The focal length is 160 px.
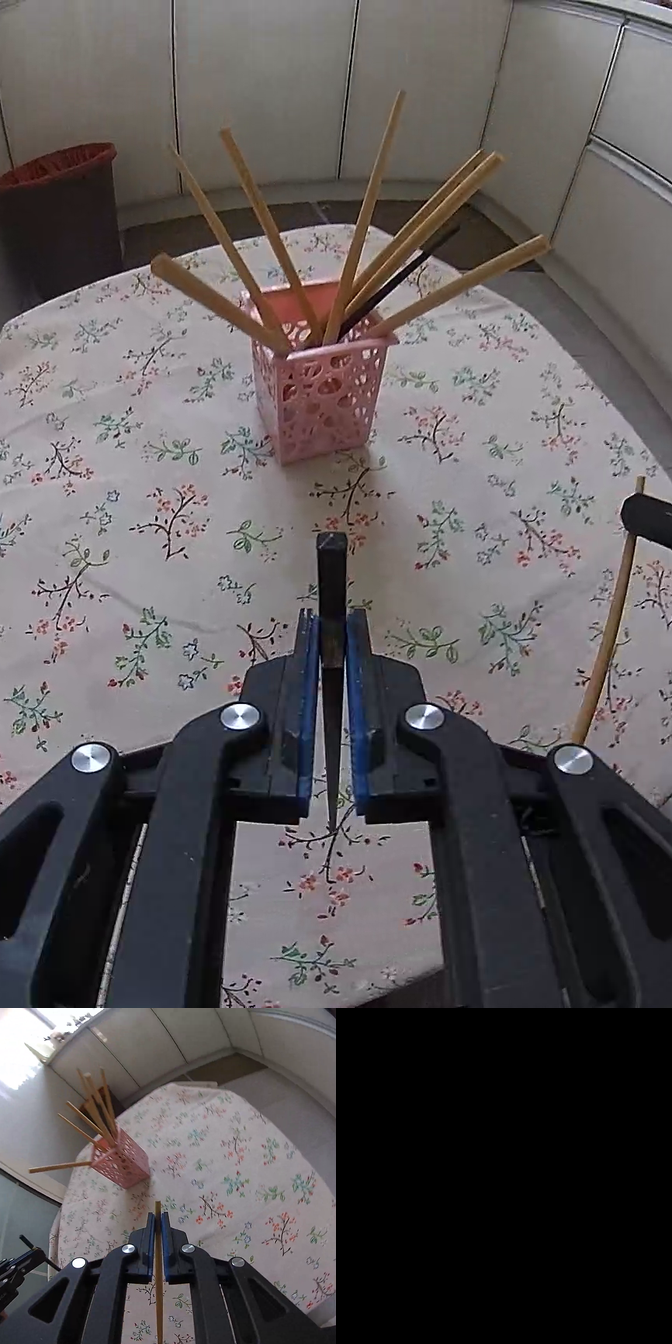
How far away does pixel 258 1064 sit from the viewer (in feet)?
2.378

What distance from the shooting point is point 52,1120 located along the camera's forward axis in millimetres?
678

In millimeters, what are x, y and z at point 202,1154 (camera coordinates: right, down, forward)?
(62, -38, 281)

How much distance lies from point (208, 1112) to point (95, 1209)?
34.9 centimetres

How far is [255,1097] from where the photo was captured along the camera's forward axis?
61.9 centimetres

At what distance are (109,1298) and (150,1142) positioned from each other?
0.351 meters

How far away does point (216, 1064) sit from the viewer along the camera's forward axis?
0.925m

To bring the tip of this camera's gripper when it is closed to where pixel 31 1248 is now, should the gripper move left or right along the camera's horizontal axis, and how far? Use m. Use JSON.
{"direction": "left", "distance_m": 0.156}

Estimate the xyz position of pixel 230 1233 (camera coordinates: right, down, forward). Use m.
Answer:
(0.085, 0.076, 0.194)

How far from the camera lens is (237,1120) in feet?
0.911

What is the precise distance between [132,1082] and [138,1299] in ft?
4.105

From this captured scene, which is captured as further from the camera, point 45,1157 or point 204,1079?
point 204,1079

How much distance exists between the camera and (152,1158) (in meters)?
0.340

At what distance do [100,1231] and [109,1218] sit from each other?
3.5 centimetres

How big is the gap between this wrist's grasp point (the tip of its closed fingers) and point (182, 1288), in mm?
132

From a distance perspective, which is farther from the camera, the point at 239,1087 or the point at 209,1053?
the point at 209,1053

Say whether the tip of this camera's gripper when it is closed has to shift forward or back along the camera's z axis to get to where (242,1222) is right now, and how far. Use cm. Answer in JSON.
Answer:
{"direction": "forward", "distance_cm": 6.4}

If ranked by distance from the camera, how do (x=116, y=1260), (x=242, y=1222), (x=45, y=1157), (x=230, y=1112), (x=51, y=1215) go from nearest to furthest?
1. (x=116, y=1260)
2. (x=242, y=1222)
3. (x=230, y=1112)
4. (x=51, y=1215)
5. (x=45, y=1157)

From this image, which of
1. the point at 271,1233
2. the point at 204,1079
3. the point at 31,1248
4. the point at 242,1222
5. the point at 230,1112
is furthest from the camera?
the point at 204,1079

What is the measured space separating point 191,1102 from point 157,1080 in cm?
89.3

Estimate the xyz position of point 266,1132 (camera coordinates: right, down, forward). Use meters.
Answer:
(0.174, -0.076, 0.235)

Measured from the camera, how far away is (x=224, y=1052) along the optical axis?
35.71 inches

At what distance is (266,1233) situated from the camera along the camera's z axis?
0.169m

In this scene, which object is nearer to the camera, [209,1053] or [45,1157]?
[45,1157]

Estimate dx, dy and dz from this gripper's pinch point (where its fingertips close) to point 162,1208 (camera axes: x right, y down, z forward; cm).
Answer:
(-0.2, 1.5, 13.8)

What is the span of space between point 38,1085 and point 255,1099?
47.52 inches

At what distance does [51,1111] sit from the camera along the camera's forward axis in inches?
26.91
